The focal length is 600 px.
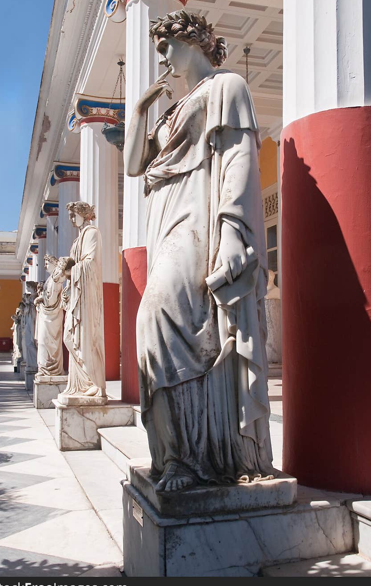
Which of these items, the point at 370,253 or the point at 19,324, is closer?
the point at 370,253

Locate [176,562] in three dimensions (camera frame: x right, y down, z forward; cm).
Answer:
(-3, 93, 206)

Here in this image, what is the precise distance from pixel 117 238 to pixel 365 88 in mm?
7964

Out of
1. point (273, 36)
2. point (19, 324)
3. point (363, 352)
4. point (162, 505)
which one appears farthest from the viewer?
point (19, 324)

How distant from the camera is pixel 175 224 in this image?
240 cm

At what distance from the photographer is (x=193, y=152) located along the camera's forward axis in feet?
7.99

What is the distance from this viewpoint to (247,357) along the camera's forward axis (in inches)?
87.2

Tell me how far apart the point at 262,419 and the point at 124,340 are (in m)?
4.47

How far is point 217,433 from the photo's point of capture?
7.37 feet

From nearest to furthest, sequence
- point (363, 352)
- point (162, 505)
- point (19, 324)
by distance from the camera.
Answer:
point (162, 505) → point (363, 352) → point (19, 324)

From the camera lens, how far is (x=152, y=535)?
2.14 meters

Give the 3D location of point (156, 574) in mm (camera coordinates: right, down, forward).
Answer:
(-102, 998, 2105)

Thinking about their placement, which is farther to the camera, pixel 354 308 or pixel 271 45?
pixel 271 45

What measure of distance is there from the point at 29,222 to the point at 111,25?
17068 mm

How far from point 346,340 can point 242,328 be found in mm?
547

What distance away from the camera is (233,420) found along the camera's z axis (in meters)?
2.26

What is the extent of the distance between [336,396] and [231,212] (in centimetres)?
92

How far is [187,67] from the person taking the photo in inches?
101

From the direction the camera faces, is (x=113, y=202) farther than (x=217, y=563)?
Yes

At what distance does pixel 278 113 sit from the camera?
12394mm

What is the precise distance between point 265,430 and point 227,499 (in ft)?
1.01

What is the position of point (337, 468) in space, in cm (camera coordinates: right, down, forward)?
(64, 74, 252)

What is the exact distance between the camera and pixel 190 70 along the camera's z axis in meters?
2.57
